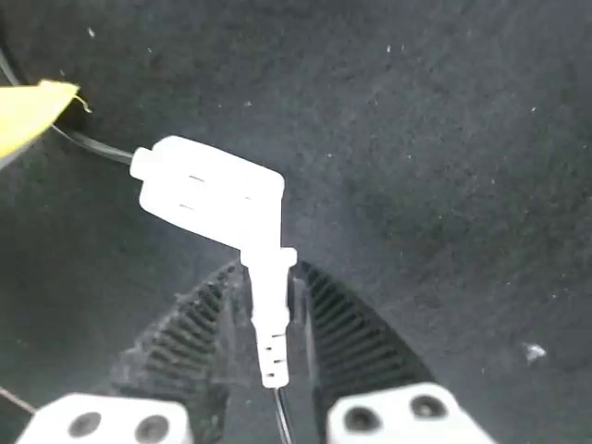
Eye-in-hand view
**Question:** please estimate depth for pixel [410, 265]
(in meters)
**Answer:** 0.181 meters

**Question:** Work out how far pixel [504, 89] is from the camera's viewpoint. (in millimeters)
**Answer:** 150 millimeters

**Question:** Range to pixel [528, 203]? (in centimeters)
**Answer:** 16.8 centimeters

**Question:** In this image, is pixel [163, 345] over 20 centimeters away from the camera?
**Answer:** no

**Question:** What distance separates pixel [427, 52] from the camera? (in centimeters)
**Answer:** 14.5 centimeters

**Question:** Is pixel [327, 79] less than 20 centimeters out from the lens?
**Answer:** yes

